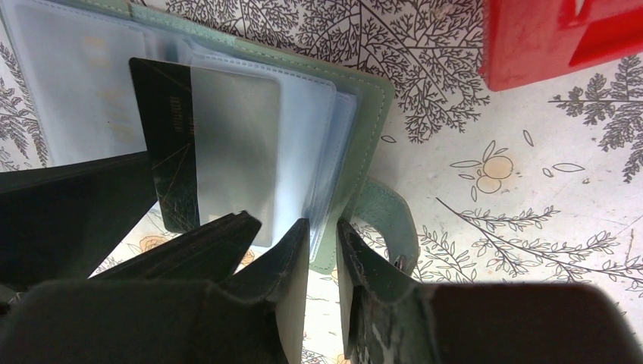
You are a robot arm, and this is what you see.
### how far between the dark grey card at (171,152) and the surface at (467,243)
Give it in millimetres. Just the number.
132

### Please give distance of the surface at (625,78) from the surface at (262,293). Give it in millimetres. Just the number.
117

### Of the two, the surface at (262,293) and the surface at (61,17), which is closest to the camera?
surface at (262,293)

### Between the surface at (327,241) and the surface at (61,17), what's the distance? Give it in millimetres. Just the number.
142

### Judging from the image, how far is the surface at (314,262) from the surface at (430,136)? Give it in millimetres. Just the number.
86

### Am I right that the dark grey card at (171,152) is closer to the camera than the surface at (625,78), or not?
No.

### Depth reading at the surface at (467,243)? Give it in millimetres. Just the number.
140

